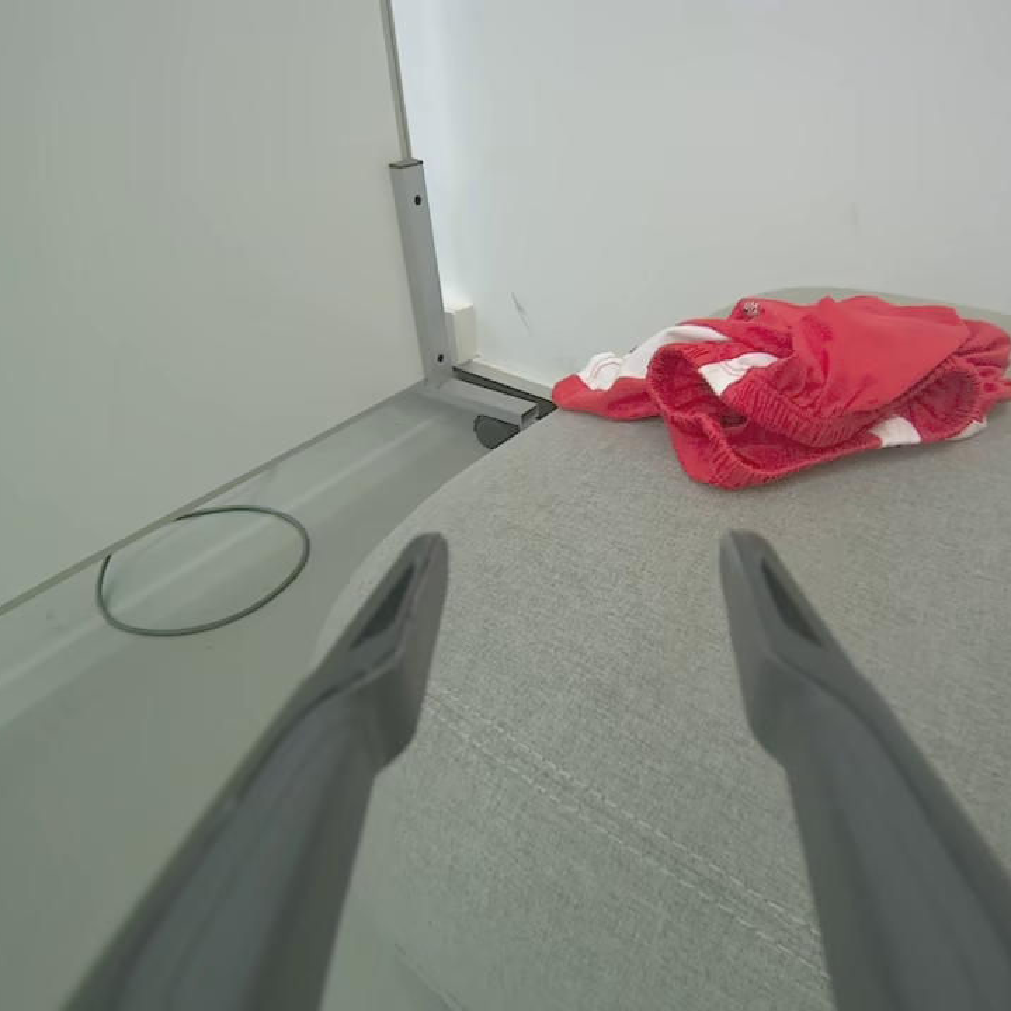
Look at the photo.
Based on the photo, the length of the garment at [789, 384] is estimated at 19.5 cm.
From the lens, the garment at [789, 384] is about 28.4 cm away.
